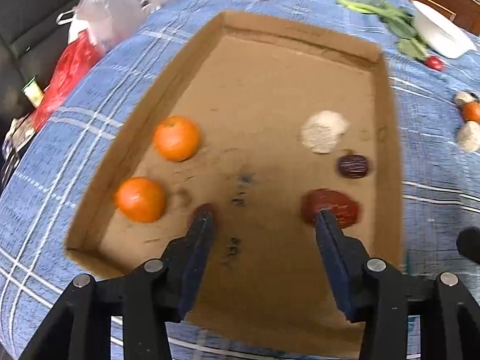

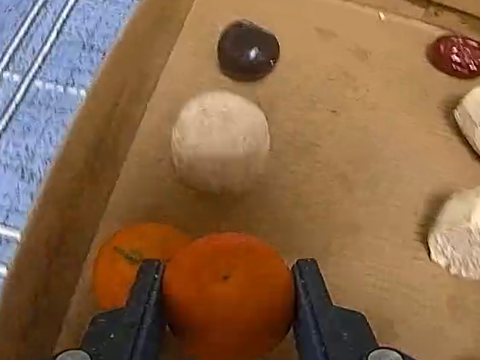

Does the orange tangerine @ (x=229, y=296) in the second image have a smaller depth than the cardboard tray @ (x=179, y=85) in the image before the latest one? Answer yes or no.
yes

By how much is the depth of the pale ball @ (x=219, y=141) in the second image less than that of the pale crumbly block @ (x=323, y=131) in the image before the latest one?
41 mm

